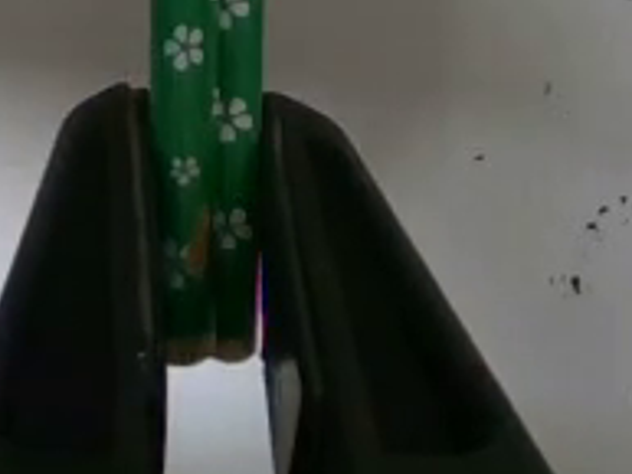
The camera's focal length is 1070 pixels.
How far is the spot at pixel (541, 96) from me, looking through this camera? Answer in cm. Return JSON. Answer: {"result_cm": 16.2}
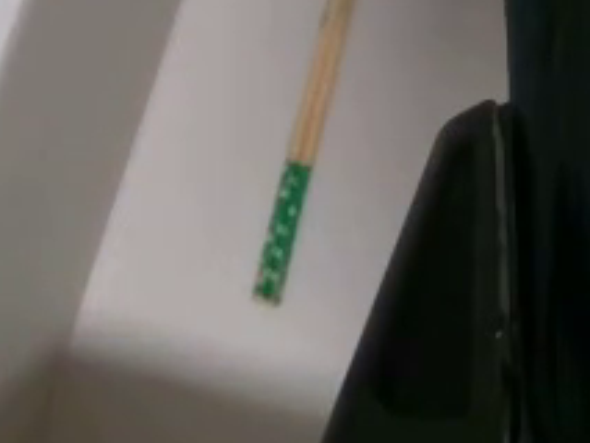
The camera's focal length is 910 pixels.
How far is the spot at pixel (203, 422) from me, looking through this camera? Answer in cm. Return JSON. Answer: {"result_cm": 48.7}
